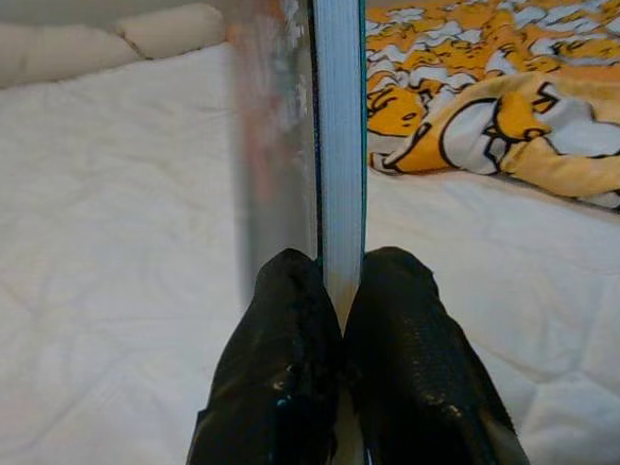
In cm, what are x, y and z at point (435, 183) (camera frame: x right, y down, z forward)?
(13.5, -5.3, 46.8)

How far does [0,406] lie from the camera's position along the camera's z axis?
30.2 cm

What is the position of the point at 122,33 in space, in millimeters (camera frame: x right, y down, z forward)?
(-492, -522, 1112)

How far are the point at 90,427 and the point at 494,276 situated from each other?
1.042ft

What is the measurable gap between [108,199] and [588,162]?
0.53 metres

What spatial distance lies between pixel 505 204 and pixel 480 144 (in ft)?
0.24

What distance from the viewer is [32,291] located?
0.40 meters

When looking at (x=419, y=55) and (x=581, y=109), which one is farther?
(x=419, y=55)

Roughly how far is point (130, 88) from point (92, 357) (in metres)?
0.73

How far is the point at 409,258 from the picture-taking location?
0.275 feet

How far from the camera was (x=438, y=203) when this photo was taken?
43.9 centimetres

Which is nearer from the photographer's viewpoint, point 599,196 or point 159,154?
point 599,196

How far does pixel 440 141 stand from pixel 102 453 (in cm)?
41.3

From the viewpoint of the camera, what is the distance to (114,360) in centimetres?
32.4

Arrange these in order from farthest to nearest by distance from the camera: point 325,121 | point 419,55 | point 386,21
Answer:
point 386,21 → point 419,55 → point 325,121

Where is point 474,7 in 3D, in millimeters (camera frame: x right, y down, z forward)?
(420, -576, 1105)

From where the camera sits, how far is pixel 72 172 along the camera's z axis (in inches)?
23.67

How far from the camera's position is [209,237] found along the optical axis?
17.31 inches

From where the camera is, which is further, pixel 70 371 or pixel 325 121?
pixel 70 371

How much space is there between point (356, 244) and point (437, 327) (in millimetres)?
22

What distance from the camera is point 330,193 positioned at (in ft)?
0.26

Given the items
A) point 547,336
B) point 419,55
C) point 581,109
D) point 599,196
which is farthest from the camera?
point 419,55

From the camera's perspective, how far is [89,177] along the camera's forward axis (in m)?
0.58
